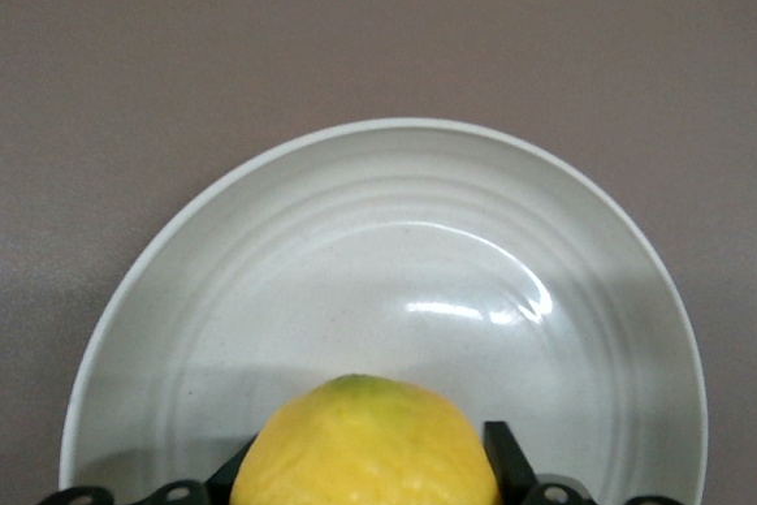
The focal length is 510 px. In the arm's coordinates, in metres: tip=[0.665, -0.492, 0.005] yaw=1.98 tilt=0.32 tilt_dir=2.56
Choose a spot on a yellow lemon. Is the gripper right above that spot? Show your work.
Yellow lemon: at (363, 461)
Spot straight below the gripper: (388, 455)
Gap right in the picture ≈ -0.017 m
Gap up in the picture ≈ 0.016 m
Picture right, in the arm's axes = (cos(yaw), sin(yaw)) = (cos(1.98), sin(1.98)) = (-0.398, 0.917)
Picture up, in the arm's axes = (-sin(yaw), cos(yaw)) = (-0.917, -0.398)
Move = gap right * picture right + gap up * picture up = -0.017 * (-0.398, 0.917) + 0.016 * (-0.917, -0.398) = (-0.008, -0.022) m
Goal = tip + move = (0.665, -0.492) + (-0.008, -0.022) = (0.657, -0.514) m
Distance to move = sqrt((-0.008)^2 + (-0.022)^2) = 0.023 m
Lined up (within 0.02 m)? 0.023 >= 0.02, so no
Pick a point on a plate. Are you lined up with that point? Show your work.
Plate: at (390, 234)
Spot straight below the gripper: (388, 455)
Gap right in the picture ≈ 0.002 m
Gap up in the picture ≈ 0.072 m
Picture right, in the arm's axes = (cos(yaw), sin(yaw)) = (cos(1.98), sin(1.98)) = (-0.398, 0.917)
Picture up, in the arm's axes = (-sin(yaw), cos(yaw)) = (-0.917, -0.398)
Move = gap right * picture right + gap up * picture up = 0.002 * (-0.398, 0.917) + 0.072 * (-0.917, -0.398) = (-0.067, -0.027) m
Goal = tip + move = (0.665, -0.492) + (-0.067, -0.027) = (0.598, -0.519) m
Distance to move = sqrt((-0.067)^2 + (-0.027)^2) = 0.072 m
Lined up (within 0.02 m)? 0.072 >= 0.02, so no
